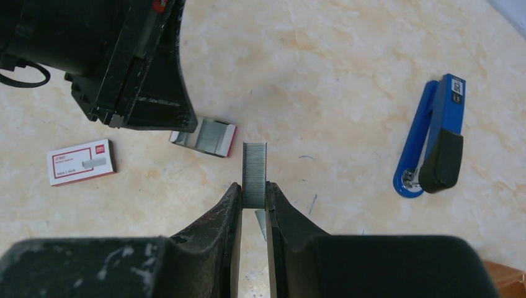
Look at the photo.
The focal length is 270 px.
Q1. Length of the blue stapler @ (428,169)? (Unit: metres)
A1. 0.145 m.

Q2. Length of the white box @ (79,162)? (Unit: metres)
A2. 0.070 m.

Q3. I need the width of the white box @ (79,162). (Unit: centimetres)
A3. The white box @ (79,162): about 4.0 cm.

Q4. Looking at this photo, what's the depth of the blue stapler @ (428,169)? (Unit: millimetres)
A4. It's 268 mm away.

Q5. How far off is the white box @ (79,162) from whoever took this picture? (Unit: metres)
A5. Somewhere near 0.298 m.

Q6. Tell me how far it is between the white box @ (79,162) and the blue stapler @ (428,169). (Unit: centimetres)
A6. Around 37.3 cm, point to point.

